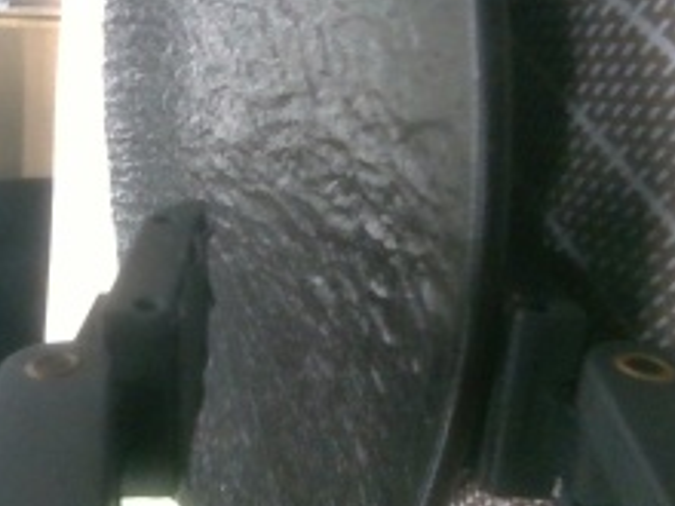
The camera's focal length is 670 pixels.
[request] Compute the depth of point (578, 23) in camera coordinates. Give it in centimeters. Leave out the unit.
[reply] 8.5
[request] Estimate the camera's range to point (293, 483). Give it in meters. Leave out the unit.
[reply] 0.124
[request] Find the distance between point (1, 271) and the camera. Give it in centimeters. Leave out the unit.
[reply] 146.0
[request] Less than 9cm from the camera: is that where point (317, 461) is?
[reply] no
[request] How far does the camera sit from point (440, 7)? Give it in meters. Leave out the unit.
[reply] 0.079
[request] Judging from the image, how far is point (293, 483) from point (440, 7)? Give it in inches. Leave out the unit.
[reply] 3.4
